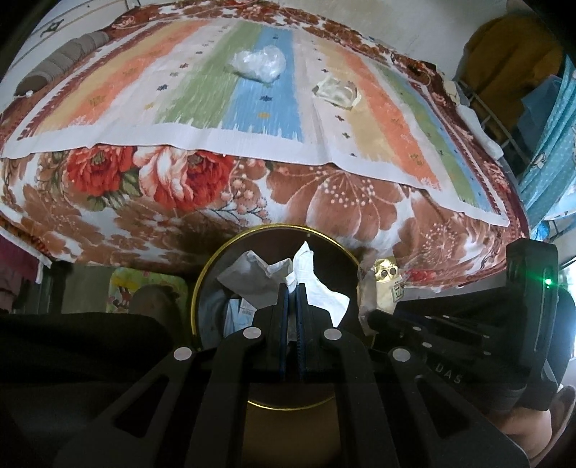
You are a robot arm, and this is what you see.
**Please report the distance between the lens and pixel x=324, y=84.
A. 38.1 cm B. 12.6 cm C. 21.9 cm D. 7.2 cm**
A. 38.1 cm

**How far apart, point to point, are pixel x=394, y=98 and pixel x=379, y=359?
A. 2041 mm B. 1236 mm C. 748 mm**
C. 748 mm

